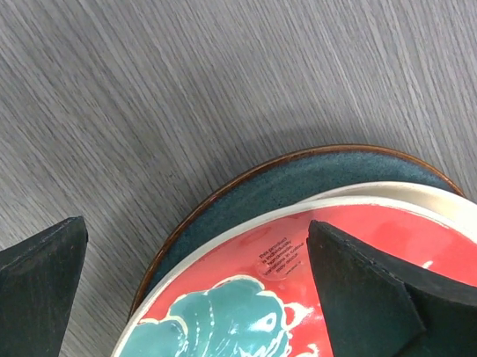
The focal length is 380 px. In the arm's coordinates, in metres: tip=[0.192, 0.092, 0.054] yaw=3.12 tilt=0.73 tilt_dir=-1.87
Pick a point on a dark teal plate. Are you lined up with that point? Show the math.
Dark teal plate: pixel (310, 171)
Going straight down, the gripper lands at: (182, 213)
Error right in the picture ≈ 0.059 m
Error up in the picture ≈ 0.019 m
Picture right, in the arm's axes = (cos(yaw), sin(yaw)) = (cos(3.12), sin(3.12)) = (-1.000, 0.022)
Picture up, in the arm's axes = (-sin(yaw), cos(yaw)) = (-0.022, -1.000)
Move = error right × picture right + error up × picture up = 0.059 × (-1.000, 0.022) + 0.019 × (-0.022, -1.000) = (-0.059, -0.018) m
Target = tip + move = (0.192, 0.092) + (-0.059, -0.018) = (0.133, 0.074) m
Length of the move = √((-0.059)² + (-0.018)²) = 0.062 m
Lined up (within 0.02 m)? 0.062 ≥ 0.02, so no
